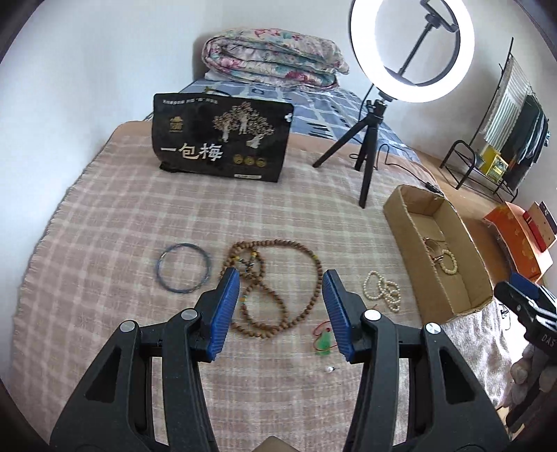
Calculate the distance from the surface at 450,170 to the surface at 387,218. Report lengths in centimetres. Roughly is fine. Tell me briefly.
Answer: As the crow flies, the surface at 450,170 to the surface at 387,218 is 201 cm.
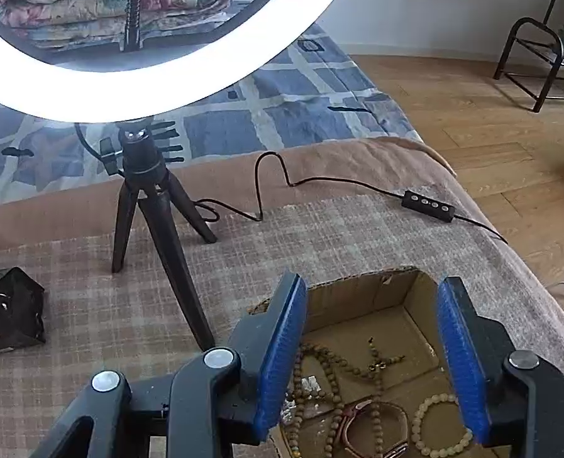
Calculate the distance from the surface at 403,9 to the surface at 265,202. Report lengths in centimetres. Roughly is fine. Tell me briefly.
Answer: As the crow flies, the surface at 403,9 to the surface at 265,202 is 149 cm.
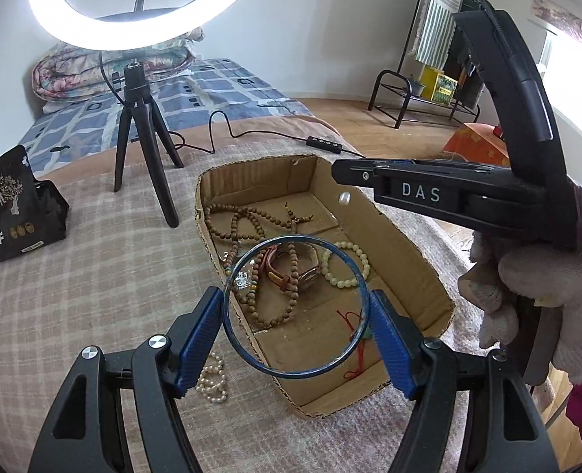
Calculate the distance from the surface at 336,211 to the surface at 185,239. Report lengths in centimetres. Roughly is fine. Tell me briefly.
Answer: As the crow flies, the surface at 336,211 to the surface at 185,239 is 19 cm.
